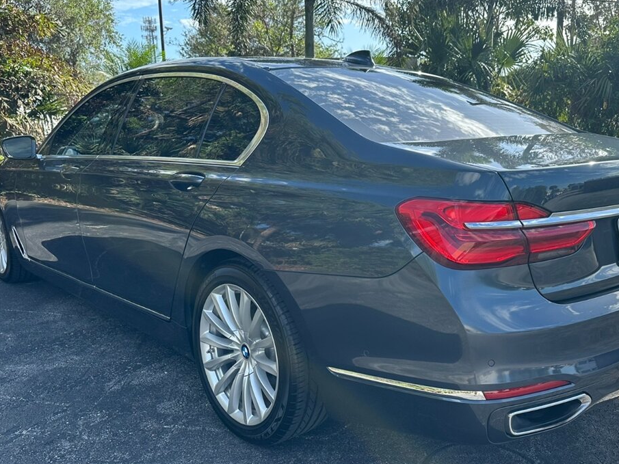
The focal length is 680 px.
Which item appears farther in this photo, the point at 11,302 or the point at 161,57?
the point at 161,57

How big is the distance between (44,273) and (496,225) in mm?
3500

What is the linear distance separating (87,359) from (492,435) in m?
2.58

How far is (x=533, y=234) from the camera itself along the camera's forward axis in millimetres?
2153

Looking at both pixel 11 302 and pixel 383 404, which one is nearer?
pixel 383 404

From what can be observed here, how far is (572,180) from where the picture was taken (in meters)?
2.24

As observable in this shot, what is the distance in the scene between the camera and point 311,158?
2.69 metres

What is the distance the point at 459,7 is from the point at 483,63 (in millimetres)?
3133

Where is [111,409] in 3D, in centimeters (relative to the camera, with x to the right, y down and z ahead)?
(-94, 85, 333)

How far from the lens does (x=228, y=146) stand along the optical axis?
3.10 meters

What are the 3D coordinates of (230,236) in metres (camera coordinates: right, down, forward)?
(-0.32, 0.02, 2.85)

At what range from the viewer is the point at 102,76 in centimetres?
3478

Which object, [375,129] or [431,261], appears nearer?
[431,261]

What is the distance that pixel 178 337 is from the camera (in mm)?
3326

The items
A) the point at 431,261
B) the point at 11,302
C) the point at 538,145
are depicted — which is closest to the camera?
the point at 431,261

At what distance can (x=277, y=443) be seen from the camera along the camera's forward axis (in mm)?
2800

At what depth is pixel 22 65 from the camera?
1269 centimetres

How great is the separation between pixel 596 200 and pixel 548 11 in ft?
54.4

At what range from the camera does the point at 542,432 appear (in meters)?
2.21

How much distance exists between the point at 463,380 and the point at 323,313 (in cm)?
59

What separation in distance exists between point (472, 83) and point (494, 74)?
50cm

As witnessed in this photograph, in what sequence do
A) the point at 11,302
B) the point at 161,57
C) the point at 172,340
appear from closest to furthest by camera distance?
the point at 172,340 → the point at 11,302 → the point at 161,57

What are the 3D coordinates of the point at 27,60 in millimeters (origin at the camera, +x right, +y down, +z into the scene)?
(-5087, -3100, 12787)
